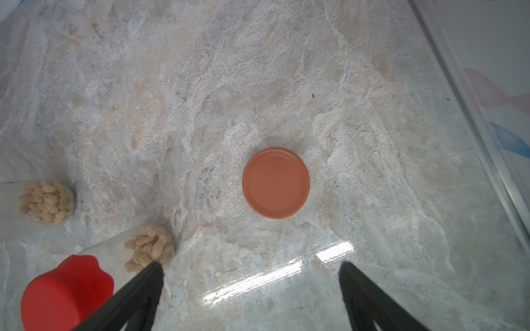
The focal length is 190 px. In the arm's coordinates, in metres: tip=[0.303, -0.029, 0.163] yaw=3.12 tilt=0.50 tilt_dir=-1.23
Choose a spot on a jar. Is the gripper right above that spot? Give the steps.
Jar: pixel (65, 294)
Where the gripper would land: (275, 211)
Offset right in the picture ≈ -0.157 m
Offset up in the picture ≈ -0.046 m
Picture right, in the arm's axes = (cos(yaw), sin(yaw)) = (cos(3.12), sin(3.12)) = (-1.000, 0.022)
Picture up, in the arm's axes = (-sin(yaw), cos(yaw)) = (-0.022, -1.000)
Move = offset right × picture right + offset up × picture up = -0.157 × (-1.000, 0.022) + (-0.046) × (-0.022, -1.000) = (0.158, 0.043) m
Target = tip + move = (0.303, -0.029) + (0.158, 0.043) = (0.461, 0.014) m
Distance to move = √(0.158² + 0.043²) = 0.164 m
Lined up (within 0.02 m)? 0.164 ≥ 0.02, so no
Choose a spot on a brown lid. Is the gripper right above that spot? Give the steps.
Brown lid: pixel (275, 174)
Where the gripper would land: (275, 211)
Offset right in the picture ≈ -0.001 m
Offset up in the picture ≈ 0.041 m
Picture right, in the arm's axes = (cos(yaw), sin(yaw)) = (cos(3.12), sin(3.12)) = (-1.000, 0.022)
Picture up, in the arm's axes = (-sin(yaw), cos(yaw)) = (-0.022, -1.000)
Move = offset right × picture right + offset up × picture up = -0.001 × (-1.000, 0.022) + 0.041 × (-0.022, -1.000) = (0.000, -0.041) m
Target = tip + move = (0.303, -0.029) + (0.000, -0.041) = (0.303, -0.070) m
Distance to move = √(0.000² + (-0.041)²) = 0.041 m
Lined up (within 0.02 m)? 0.041 ≥ 0.02, so no
